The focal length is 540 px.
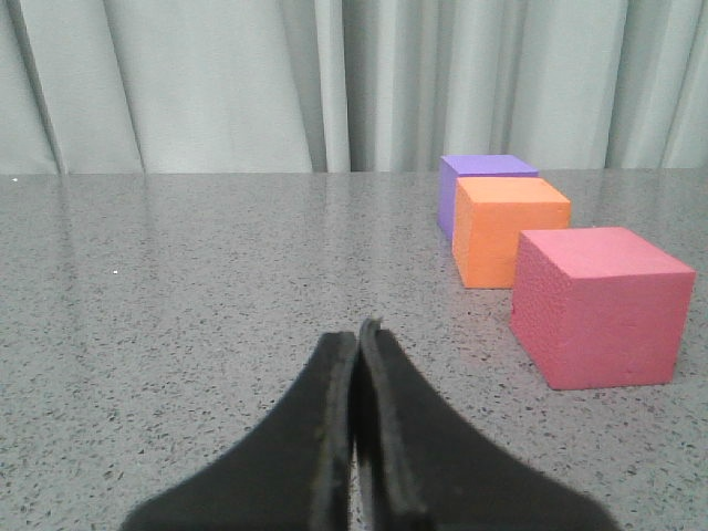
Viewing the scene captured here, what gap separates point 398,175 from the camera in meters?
0.630

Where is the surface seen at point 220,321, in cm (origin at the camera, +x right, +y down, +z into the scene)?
(-7.9, 4.7, 32.0)

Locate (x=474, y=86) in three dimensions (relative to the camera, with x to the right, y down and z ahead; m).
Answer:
(0.136, -0.176, 0.622)

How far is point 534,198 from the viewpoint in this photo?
341 millimetres

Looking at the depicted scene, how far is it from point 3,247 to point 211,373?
26.5cm

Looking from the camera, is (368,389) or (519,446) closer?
(368,389)

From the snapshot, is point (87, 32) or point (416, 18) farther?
point (416, 18)

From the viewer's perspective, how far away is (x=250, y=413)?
244 millimetres

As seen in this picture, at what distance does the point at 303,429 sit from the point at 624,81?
68.1 centimetres

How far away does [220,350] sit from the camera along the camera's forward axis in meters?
0.291

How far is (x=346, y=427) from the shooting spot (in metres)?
0.084

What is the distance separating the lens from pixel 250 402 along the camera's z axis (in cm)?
25.1

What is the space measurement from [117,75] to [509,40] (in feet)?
1.457

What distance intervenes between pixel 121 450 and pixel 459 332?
0.584 ft

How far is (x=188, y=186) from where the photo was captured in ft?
1.921

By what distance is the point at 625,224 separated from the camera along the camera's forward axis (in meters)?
0.475

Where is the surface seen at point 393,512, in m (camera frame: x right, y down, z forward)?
(0.004, 0.032, 0.064)

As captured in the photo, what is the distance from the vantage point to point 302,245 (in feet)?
1.407

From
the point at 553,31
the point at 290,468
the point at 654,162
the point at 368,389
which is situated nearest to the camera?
the point at 290,468

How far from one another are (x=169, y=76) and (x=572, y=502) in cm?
63.1

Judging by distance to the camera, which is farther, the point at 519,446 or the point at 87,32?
the point at 87,32

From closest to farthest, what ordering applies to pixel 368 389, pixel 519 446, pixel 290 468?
pixel 290 468, pixel 368 389, pixel 519 446

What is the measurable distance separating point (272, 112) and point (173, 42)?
12.8cm
